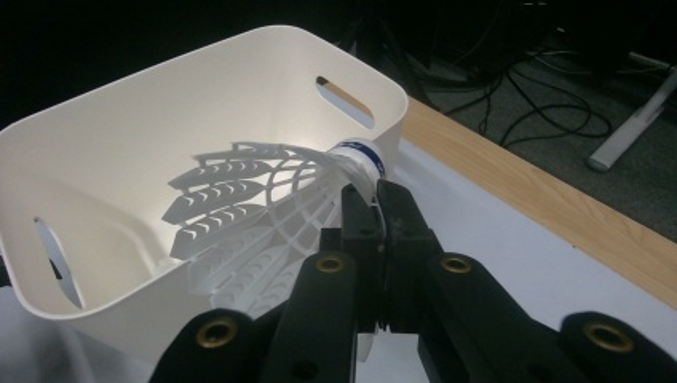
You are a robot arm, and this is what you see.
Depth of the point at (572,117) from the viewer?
1.419 metres
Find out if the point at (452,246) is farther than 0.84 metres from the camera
no
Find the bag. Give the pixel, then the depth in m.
I can't find the bag in this picture.
